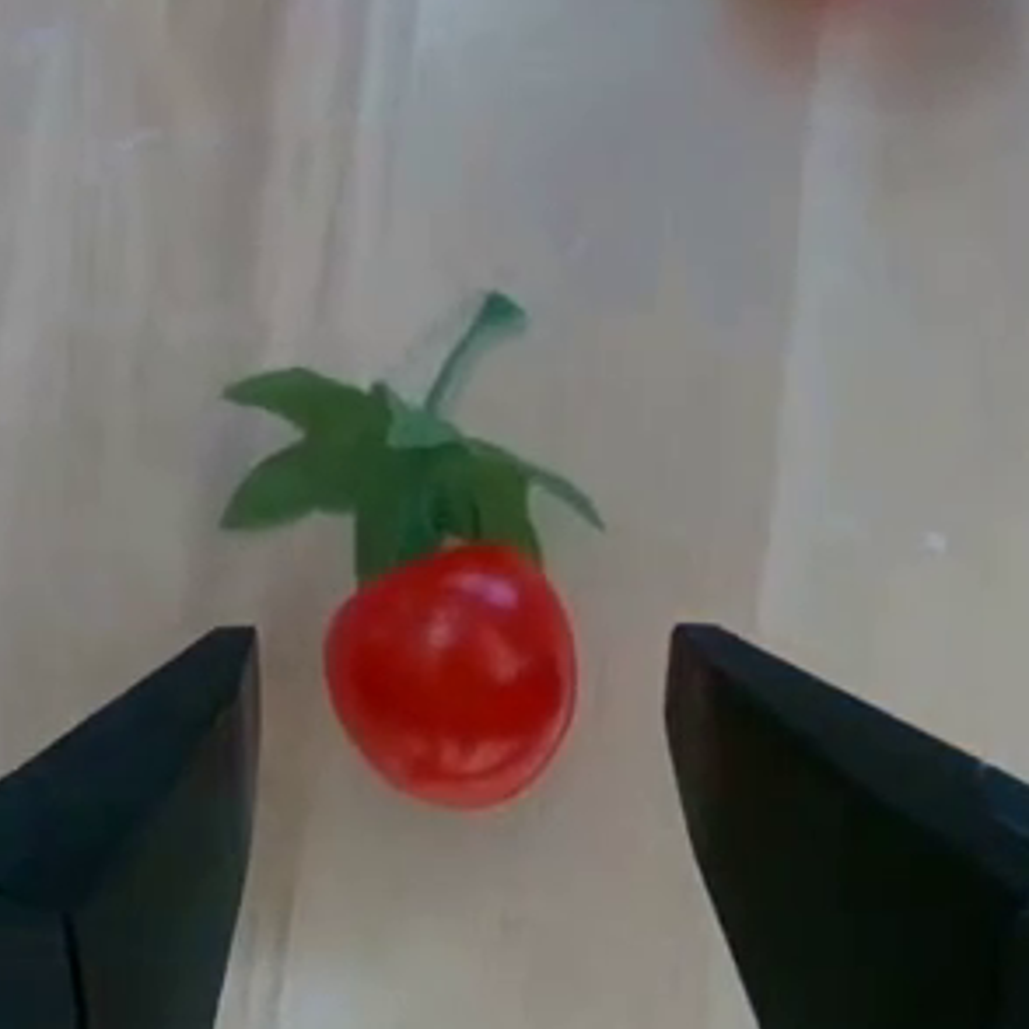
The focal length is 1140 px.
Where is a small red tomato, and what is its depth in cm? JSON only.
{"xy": [446, 638], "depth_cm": 11.0}
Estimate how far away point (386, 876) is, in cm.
12.8
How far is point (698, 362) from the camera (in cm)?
13.1
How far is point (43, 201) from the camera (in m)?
0.136
